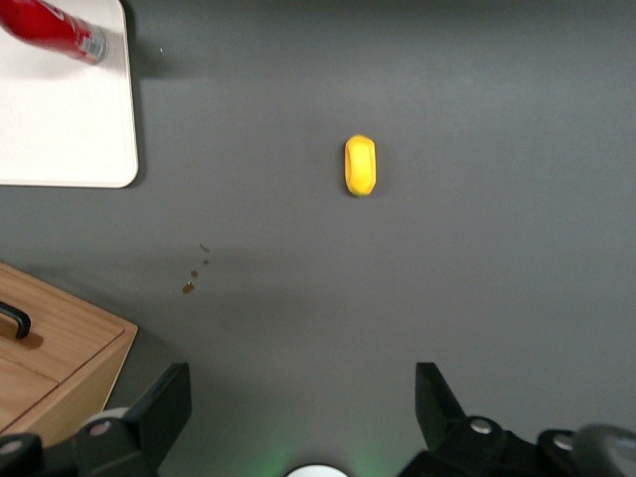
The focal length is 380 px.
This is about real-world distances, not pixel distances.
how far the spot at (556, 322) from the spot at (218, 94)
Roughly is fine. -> 63 centimetres.
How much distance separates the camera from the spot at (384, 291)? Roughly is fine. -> 61 centimetres.
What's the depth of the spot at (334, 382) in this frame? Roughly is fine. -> 65 centimetres.
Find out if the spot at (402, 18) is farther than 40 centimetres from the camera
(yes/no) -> Yes.
